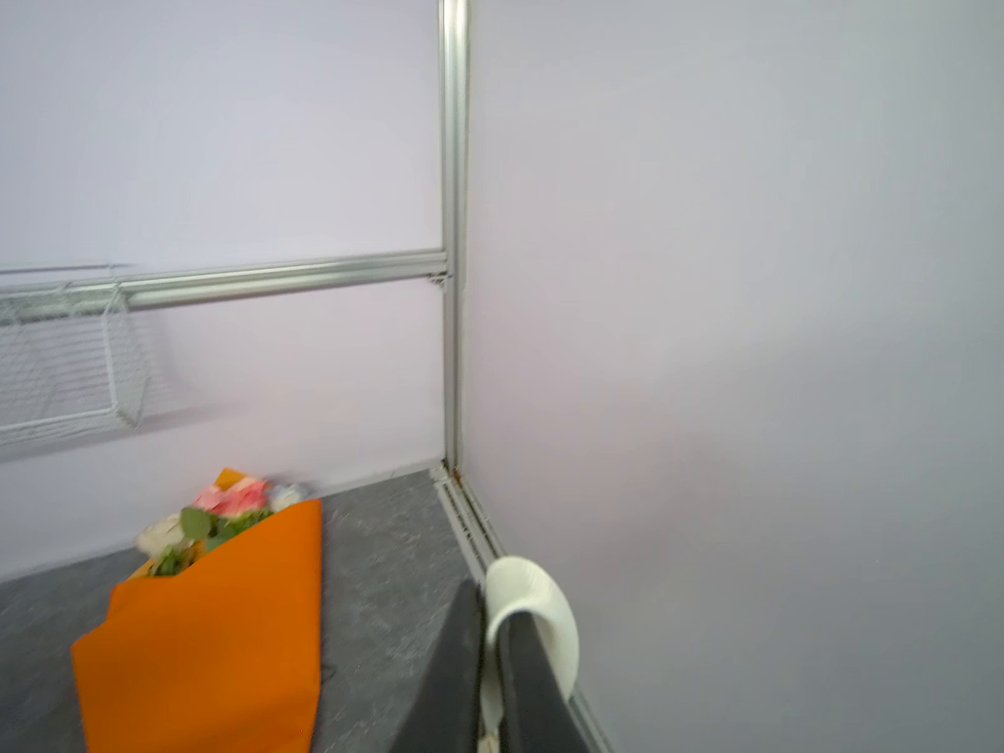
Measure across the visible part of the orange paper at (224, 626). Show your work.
Actual size: about 26.3 cm
Opposite edges: (100, 626), (319, 626)
Size in pixels = 319 - 100 = 219 px
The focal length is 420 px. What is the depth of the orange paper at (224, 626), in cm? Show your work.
Distance from the camera = focal length * actual size / size in pixels = 420 * 26.3 / 219 = 50.4 cm
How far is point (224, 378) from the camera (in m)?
0.660
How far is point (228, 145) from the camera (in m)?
0.538
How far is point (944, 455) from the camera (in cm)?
21.4
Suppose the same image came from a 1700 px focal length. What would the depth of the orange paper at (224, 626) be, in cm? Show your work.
Distance from the camera = focal length * actual size / size in pixels = 1700 * 26.3 / 219 = 204.2 cm
